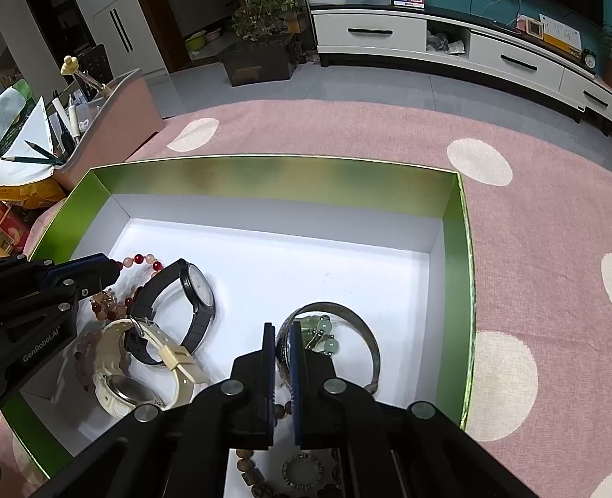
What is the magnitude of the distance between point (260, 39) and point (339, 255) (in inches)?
67.21

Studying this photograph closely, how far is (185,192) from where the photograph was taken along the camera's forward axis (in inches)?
7.44

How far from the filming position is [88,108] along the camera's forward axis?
0.282 metres

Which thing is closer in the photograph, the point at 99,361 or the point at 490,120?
the point at 99,361

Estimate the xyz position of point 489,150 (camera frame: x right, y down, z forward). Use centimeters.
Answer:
(19.2, -10.2, 23.8)

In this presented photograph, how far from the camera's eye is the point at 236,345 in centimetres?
16.4

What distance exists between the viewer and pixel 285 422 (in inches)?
5.28

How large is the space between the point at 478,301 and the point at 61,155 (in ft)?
1.531

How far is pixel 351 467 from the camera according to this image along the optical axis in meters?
0.046

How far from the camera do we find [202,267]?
200 mm

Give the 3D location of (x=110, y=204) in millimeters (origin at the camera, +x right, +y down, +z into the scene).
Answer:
(-179, -43, 217)

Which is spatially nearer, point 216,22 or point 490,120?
point 490,120

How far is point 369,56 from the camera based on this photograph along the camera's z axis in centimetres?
129.8

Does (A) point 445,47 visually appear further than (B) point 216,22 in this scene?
No

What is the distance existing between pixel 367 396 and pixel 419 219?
0.376 ft

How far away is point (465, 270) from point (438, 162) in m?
0.171

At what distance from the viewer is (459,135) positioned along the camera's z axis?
25.4cm
